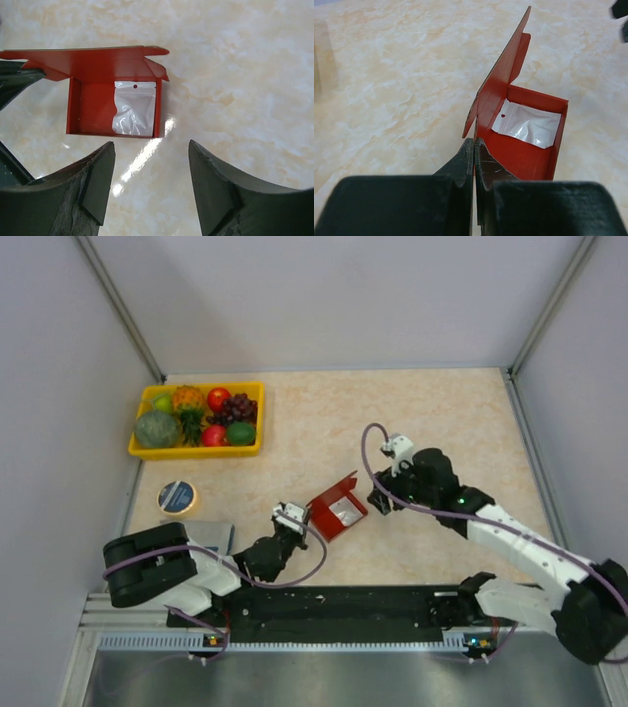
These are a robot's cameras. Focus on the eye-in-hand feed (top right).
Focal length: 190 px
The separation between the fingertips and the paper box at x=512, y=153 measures 9cm.
